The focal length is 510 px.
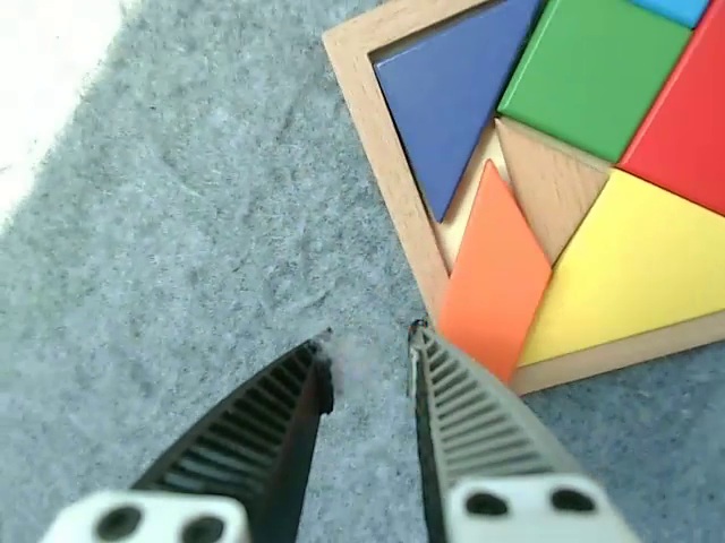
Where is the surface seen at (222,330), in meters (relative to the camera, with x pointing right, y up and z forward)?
(-0.048, -0.020, 0.175)

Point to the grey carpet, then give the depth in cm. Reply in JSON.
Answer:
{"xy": [170, 226], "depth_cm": 16.7}

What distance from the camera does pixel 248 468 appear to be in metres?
0.09

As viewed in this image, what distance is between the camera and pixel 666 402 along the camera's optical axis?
0.16m

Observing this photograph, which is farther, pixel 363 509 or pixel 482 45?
pixel 363 509

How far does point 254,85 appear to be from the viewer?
152 mm

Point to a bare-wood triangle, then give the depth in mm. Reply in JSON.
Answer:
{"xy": [551, 192], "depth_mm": 143}

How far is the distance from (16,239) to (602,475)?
0.706 ft

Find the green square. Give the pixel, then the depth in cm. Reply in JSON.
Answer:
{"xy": [595, 68], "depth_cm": 13.1}

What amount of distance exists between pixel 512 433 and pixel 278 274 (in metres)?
0.10

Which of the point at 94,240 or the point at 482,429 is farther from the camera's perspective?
the point at 94,240

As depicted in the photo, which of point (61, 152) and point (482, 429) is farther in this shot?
point (61, 152)

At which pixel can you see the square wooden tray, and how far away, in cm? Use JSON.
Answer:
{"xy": [356, 102], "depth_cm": 14.2}

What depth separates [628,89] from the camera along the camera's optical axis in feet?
0.43

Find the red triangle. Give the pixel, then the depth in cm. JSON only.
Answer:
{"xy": [691, 125], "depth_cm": 13.1}

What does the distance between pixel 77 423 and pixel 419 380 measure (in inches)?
5.90

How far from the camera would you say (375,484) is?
186 millimetres

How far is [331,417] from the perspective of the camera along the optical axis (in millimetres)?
181

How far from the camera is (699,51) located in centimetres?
12.6

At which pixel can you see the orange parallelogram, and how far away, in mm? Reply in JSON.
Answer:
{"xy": [499, 272], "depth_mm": 149}

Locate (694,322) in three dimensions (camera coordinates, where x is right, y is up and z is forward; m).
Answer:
(0.096, -0.014, 0.148)

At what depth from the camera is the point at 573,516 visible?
0.233ft

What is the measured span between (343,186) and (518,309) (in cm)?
6.4
